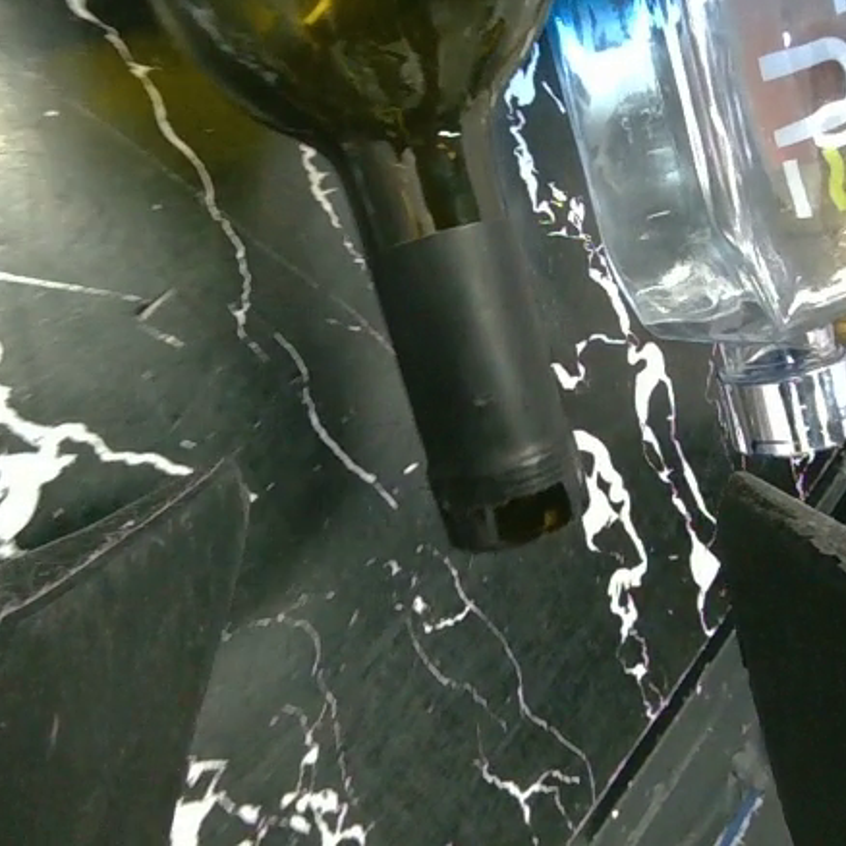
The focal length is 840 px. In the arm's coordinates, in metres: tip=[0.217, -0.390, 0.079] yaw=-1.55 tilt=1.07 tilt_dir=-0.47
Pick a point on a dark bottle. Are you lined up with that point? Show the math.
Dark bottle: at (356, 24)
Going straight down, the gripper lands at: (474, 489)
Offset right in the picture ≈ -0.028 m
Offset up in the picture ≈ 0.074 m
Picture right, in the arm's axes = (cos(yaw), sin(yaw)) = (cos(-1.55), sin(-1.55)) = (0.021, -1.000)
Picture up, in the arm's axes = (-sin(yaw), cos(yaw)) = (1.000, 0.021)
Move = offset right × picture right + offset up × picture up = -0.028 × (0.021, -1.000) + 0.074 × (1.000, 0.021) = (0.073, 0.030) m
Target = tip + move = (0.217, -0.390) + (0.073, 0.030) = (0.290, -0.360) m
Length of the move = √(0.073² + 0.030²) = 0.079 m
Lined up (within 0.02 m)? 0.079 ≥ 0.02, so no
